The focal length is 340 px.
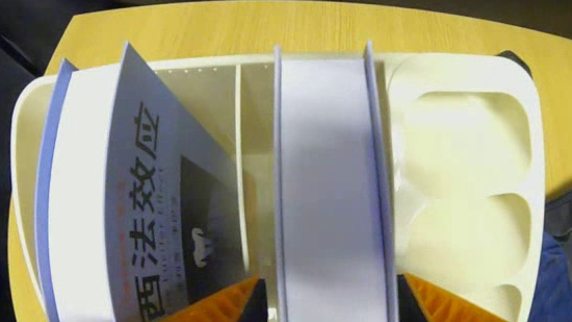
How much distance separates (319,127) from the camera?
10.7 centimetres

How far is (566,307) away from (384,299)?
1.204ft

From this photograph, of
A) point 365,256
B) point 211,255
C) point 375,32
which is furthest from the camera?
point 375,32

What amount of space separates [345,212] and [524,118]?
145 mm

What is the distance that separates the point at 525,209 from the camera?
0.532 ft

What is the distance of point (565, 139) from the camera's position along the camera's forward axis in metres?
0.332

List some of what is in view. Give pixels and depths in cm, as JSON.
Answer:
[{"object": "upright book", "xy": [335, 234], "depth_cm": 10.0}, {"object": "white bookshelf", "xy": [470, 182], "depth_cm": 16.0}]

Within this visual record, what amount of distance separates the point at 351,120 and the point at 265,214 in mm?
221

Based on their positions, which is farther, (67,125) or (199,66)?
(199,66)

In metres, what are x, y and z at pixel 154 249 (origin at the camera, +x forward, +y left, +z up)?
(0.127, 0.055, -0.041)

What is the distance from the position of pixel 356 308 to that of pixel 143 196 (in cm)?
9.1

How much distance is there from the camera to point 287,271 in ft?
0.324

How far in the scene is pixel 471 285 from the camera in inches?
6.31

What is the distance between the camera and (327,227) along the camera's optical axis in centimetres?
10.1

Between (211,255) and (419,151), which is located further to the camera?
(211,255)

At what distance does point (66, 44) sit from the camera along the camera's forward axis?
0.412 metres

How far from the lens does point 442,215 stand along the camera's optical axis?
0.173 m

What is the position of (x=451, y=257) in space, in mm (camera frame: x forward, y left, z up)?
(167, -93, -65)
